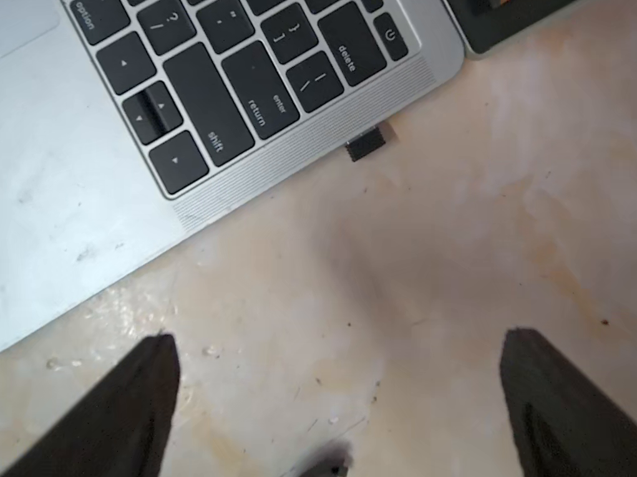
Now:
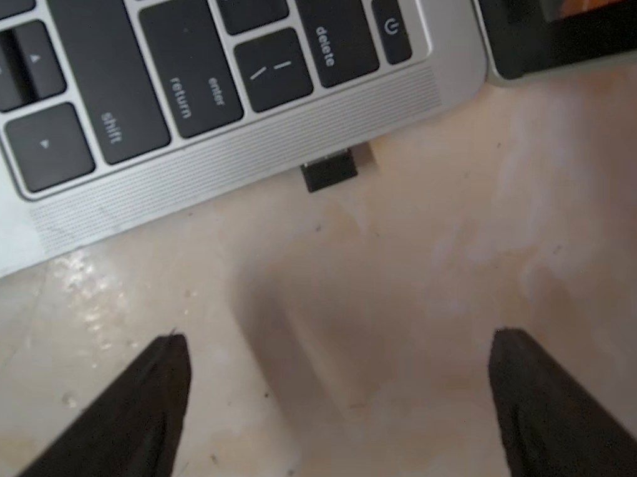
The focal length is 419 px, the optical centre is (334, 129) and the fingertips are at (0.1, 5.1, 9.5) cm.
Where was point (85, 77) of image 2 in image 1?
[193, 111]
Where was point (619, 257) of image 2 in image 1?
[598, 171]
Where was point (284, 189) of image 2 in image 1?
[335, 164]
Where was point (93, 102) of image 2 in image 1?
[201, 127]
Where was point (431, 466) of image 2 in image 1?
[485, 362]
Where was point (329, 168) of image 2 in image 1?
[365, 143]
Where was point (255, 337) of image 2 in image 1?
[333, 280]
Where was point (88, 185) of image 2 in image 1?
[206, 183]
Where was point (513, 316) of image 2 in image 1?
[525, 232]
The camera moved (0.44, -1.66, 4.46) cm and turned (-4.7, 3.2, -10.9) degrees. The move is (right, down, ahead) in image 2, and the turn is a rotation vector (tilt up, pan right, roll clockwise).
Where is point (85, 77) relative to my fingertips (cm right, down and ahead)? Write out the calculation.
Same point in image 1: (193, 111)
Lens distortion: small
Corrected for the turn = (193, 111) rotated by (4.7, -3.2, 10.9) degrees = (175, 46)
Parallax in x = 175 − 85 = 90 px
Pixels from centre = 175 − 334 = -159 px
Depth = (focal length × move right − pixels from centre × move ahead) ÷ parallax = (419 × 0.44 − (-159) × 4.46) ÷ 90 = (184.36 − (-709.14)) ÷ 90 = 893.5 ÷ 90 = 9.9 cm
Right of the camera = (x − centre x) × depth ÷ focal length = (85 − 334) × 9.9 ÷ 419 = -5.9 cm
Down from the camera = (y − centre y) × depth ÷ focal length = (77 − 129) × 9.9 ÷ 419 = -1.2 cm
Offset = (right, down, depth) − fingertips = (-5.9, -1.2, 9.9) − (0.1, 5.1, 9.5) = (-6.0, -6.3, 0.4) cm
Would the fingertips close on that exact spot? no
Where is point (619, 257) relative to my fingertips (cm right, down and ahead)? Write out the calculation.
Same point in image 1: (598, 171)
Lens distortion: small
Corrected for the turn = (598, 171) rotated by (4.7, -3.2, 10.9) degrees = (555, 181)
Parallax in y = 181 − 257 = -76 px
Pixels from centre = 181 − 129 = 52 px
Depth = (focal length × move down − pixels from centre × move ahead) ÷ parallax = (419 × (-1.66) − 52 × 4.46) ÷ (-76) = (-695.54 − 231.92) ÷ (-76) = -927.46 ÷ (-76) = 12.2 cm
Right of the camera ≈ 8.3 cm
Down from the camera ≈ 3.5 cm
Offset = (right, down, depth) − fingertips = (8.3, 3.5, 12.2) − (0.1, 5.1, 9.5) = (8.2, -1.6, 2.7) cm
Would the fingertips close on that exact spot? no
